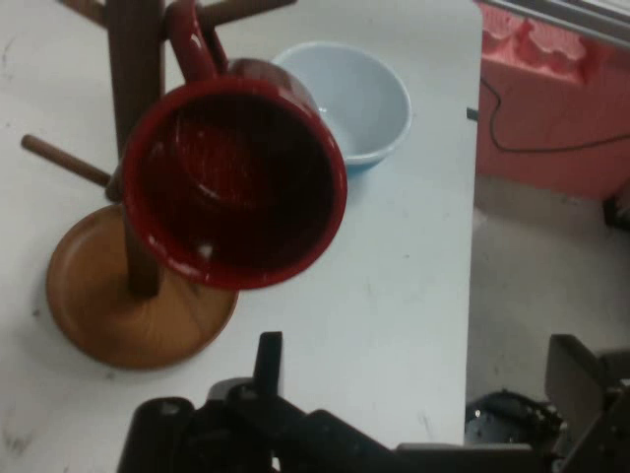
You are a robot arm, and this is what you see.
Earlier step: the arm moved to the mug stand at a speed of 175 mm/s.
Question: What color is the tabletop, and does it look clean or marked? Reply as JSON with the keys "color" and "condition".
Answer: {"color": "white", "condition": "marked"}

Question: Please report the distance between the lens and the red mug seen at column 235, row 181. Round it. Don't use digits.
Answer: Thirteen inches

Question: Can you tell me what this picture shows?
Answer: A red mug hangs from a wooden stand on a white table, with a bowl behind it and black gripper parts along the bottom edge.

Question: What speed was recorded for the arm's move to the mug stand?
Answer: The arm's speed was recorded as 175 mm/s.

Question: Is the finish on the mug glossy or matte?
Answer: Glossy

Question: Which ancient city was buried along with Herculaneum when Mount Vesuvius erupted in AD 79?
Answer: Pompeii

